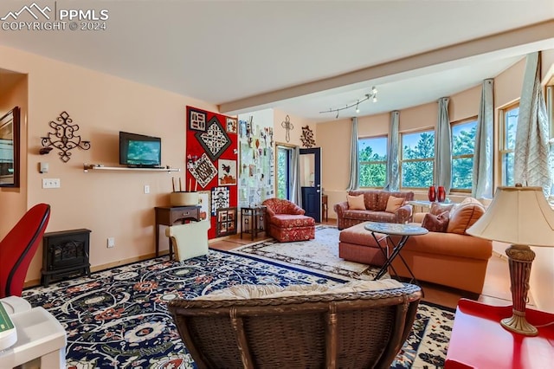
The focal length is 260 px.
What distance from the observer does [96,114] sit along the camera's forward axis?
11.9 feet

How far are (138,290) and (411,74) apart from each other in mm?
4144

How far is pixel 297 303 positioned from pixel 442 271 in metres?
2.79

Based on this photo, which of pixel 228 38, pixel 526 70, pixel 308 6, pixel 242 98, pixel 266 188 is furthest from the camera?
pixel 266 188

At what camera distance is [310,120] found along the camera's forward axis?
8.02m

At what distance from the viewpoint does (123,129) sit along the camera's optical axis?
12.8ft

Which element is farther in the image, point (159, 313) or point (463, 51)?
point (463, 51)

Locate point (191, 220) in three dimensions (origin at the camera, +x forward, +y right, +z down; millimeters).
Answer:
(4492, -1463, 616)

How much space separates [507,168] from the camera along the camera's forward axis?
4.39 m

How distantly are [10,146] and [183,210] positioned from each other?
92.4 inches

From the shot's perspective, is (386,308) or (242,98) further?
(242,98)

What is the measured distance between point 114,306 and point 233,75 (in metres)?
3.16

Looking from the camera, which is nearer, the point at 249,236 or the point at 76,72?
the point at 76,72

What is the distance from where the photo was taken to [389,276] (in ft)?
10.7

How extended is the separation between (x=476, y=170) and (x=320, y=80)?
3.39m

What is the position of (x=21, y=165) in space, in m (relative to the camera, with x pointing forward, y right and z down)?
(3.25, -3.18, -0.24)

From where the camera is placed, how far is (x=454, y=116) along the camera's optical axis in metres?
5.68

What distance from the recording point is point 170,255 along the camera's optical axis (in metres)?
4.03

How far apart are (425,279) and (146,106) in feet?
15.0

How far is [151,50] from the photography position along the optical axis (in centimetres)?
304

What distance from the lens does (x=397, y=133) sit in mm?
6801

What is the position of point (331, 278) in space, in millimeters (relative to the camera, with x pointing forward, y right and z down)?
(3225, 677, 1157)

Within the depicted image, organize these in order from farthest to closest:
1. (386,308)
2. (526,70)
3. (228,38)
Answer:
(526,70), (228,38), (386,308)
